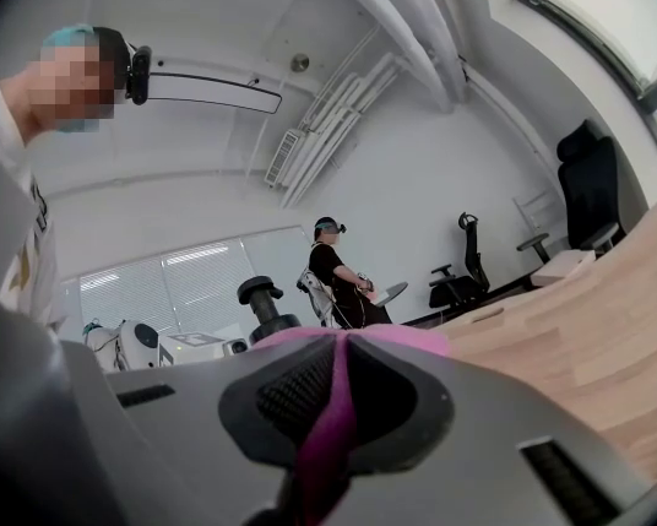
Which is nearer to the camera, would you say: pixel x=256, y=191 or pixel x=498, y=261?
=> Closer: pixel x=498, y=261
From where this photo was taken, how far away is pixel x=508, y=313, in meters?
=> 0.35 m from the camera.
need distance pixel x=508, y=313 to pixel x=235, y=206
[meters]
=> Straight line: 3.04 m.
